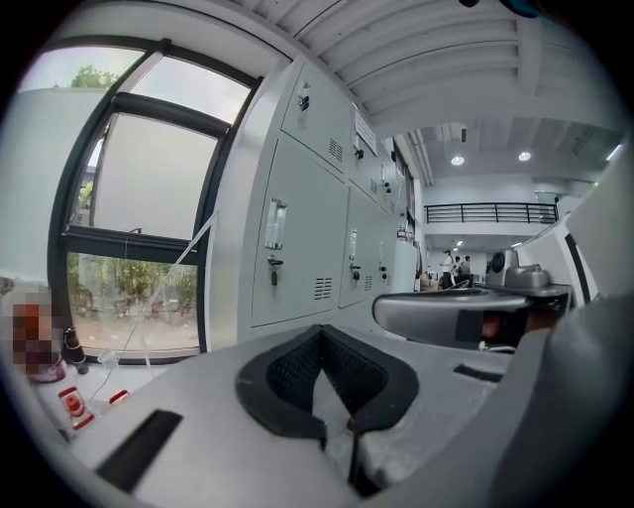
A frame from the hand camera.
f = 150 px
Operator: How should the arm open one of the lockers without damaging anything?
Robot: Turn the key gently, then pull the door straight out.
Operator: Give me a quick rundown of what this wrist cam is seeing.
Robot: A fisheye view past grey robot hardware with a black textured piece in the foreground. Light grey metal lockers with keys in their locks stand in the middle, next to a black-framed window on the left. Farther back on the right there's a railing up high and a few people.
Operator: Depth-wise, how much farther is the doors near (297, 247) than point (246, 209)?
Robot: Measured from the camera, the doors near (297, 247) sits behind point (246, 209) by 84 mm.
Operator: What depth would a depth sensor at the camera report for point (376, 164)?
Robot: Point (376, 164) is at a depth of 679 mm.
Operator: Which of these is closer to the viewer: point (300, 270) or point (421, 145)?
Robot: Of point (300, 270) and point (421, 145), the one in front from the camera's view is point (300, 270).
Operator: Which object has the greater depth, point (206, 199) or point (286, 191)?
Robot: Between point (286, 191) and point (206, 199), the one that lies farther from the camera is point (206, 199).
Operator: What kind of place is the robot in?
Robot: It's in a bright indoor workspace with a white beamed ceiling and an upper level.
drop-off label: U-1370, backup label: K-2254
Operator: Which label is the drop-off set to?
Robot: U-1370
